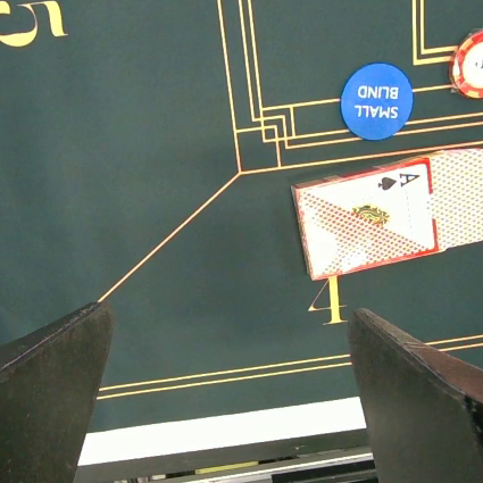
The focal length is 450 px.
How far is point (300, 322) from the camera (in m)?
0.342
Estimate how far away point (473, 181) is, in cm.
29.7
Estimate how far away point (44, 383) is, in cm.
10.3
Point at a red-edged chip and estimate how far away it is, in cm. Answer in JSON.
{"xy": [481, 67], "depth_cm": 28.9}
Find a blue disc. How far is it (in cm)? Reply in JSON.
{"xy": [377, 96], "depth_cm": 29.4}
